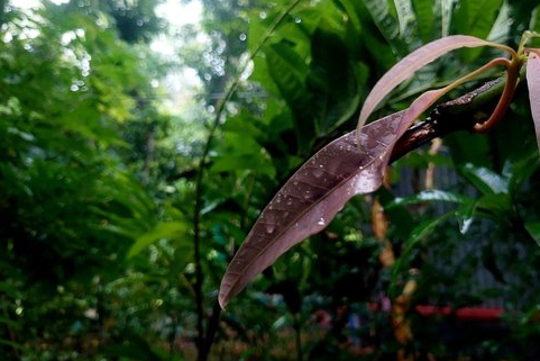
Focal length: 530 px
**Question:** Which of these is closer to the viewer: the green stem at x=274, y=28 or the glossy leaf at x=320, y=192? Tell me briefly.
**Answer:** the glossy leaf

